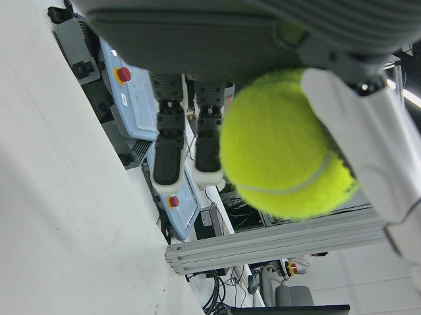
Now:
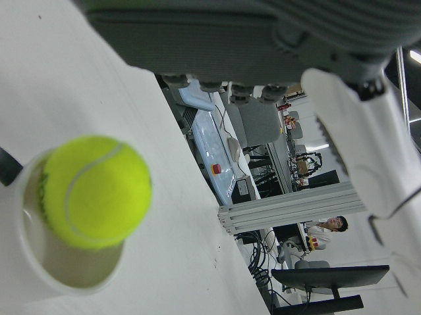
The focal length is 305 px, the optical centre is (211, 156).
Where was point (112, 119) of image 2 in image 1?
[25, 162]
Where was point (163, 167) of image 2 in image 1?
[92, 209]
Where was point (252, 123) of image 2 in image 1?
hidden
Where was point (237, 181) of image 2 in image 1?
[200, 212]
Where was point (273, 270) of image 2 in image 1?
[233, 308]
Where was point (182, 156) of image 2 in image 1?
[122, 194]
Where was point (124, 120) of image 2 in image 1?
[42, 162]
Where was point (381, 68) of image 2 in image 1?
on the gripper
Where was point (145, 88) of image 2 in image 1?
[78, 124]
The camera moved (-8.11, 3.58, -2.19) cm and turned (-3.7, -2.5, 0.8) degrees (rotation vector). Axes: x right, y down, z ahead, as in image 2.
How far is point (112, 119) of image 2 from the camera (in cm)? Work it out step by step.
In image 1: (25, 162)
Lens distortion: small
Without the rotation = (25, 162) rotated by (3.7, 2.5, -0.8) degrees = (43, 145)
Disparity in x = 43 − 112 = -69 px
Pixels from centre = 43 − 211 = -168 px
Depth = (focal length × move right − pixels from centre × move ahead) ÷ disparity = (305 × (-8.11) − (-168) × (-2.19)) ÷ (-69) = (-2473.55 − 367.92) ÷ (-69) = -2841.47 ÷ (-69) = 41.2 cm
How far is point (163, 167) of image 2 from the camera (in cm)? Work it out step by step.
In image 1: (92, 209)
Lens distortion: small
Without the rotation = (92, 209) rotated by (3.7, 2.5, -0.8) degrees = (109, 190)
Disparity in x = 109 − 163 = -54 px
Pixels from centre = 109 − 211 = -102 px
Depth = (focal length × move right − pixels from centre × move ahead) ÷ disparity = (305 × (-8.11) − (-102) × (-2.19)) ÷ (-54) = (-2473.55 − 223.38) ÷ (-54) = -2696.93 ÷ (-54) = 49.9 cm
